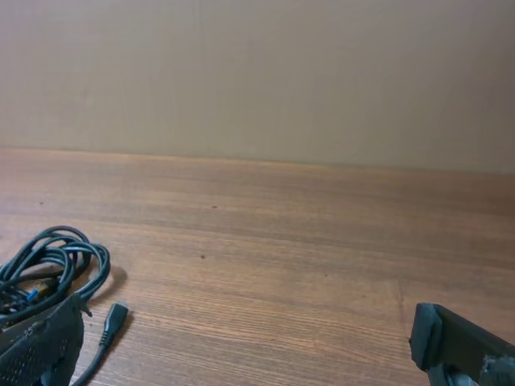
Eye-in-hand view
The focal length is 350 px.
Does the TCP fall short of the small plug at (117,316) after 3 inches along its heading?
1: No 2: Yes
2
Is the target, the small plug at (117,316), left or right of where the fingers are?
1: left 2: right
1
